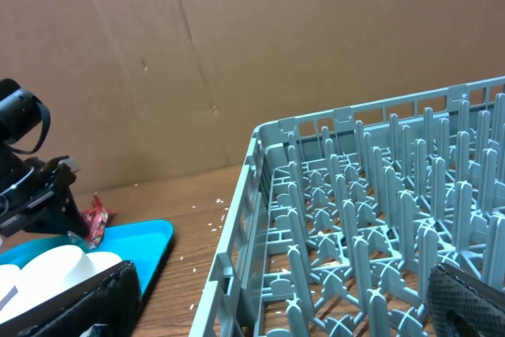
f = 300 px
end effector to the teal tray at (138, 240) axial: 29.7 cm
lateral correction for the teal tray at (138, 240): Left
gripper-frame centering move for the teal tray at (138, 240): Left by 21.9 cm; down by 21.9 cm
